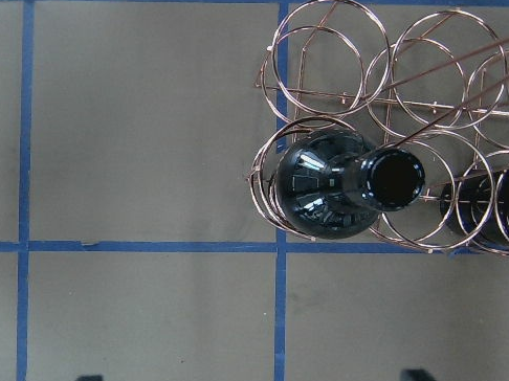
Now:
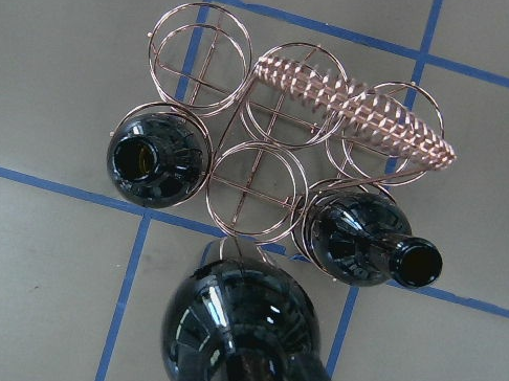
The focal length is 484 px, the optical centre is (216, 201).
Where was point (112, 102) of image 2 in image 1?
[212, 139]
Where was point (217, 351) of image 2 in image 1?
moved
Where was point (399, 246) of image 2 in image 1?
out of view
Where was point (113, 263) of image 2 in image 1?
[258, 312]
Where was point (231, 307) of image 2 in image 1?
out of view
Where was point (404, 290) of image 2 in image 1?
out of view
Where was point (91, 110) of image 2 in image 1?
[192, 154]
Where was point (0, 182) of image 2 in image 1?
[114, 258]
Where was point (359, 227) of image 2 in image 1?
out of view
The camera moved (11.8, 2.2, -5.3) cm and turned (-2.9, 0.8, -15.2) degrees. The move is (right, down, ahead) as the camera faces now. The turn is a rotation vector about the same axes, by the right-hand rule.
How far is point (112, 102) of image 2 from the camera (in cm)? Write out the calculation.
Match in image 1: (212, 139)
Lens distortion: small
With the camera's turn undone = (212, 139) rotated by (2.9, -0.8, 15.2) degrees = (225, 114)
Disparity in x = 225 − 112 = 113 px
Pixels from centre = 225 − 216 = 9 px
Depth = (focal length × move right − pixels from centre × move ahead) / disparity = (484 × 11.8 − 9 × (-5.3)) / 113 = (5711.2 − (-47.7)) / 113 = 5758.9 / 113 = 51.0 cm
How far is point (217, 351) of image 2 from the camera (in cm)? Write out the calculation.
Match in image 1: it moved, so can't triangulate
Depth ≈ 17.0 cm
